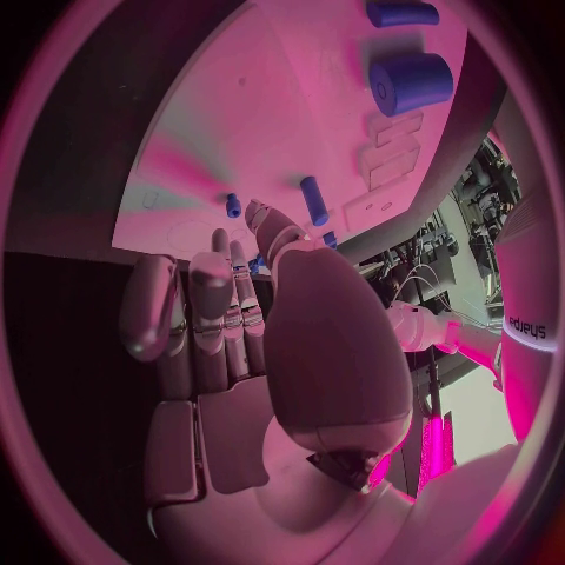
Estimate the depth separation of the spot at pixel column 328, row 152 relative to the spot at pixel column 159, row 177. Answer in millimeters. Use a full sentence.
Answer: The distance from the camera to the spot at pixel column 328, row 152 exceeds that to the spot at pixel column 159, row 177 by 32 mm.
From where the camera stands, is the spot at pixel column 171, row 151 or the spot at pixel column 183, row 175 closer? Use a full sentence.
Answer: In the depth comparison of the spot at pixel column 171, row 151 and the spot at pixel column 183, row 175, the closer one is the spot at pixel column 171, row 151.
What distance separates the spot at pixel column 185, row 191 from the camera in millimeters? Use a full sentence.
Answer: The spot at pixel column 185, row 191 appears at a camera distance of 117 mm.
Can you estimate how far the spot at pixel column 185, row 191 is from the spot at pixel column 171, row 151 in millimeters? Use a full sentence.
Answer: The actual distance between the spot at pixel column 171, row 151 and the spot at pixel column 185, row 191 is close to 37 mm.
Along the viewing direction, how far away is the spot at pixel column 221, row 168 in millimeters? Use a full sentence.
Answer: In this image, the depth of the spot at pixel column 221, row 168 is roughly 113 mm.
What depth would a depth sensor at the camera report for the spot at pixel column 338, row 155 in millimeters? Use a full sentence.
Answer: The estimated depth of the spot at pixel column 338, row 155 from the camera is 131 mm.
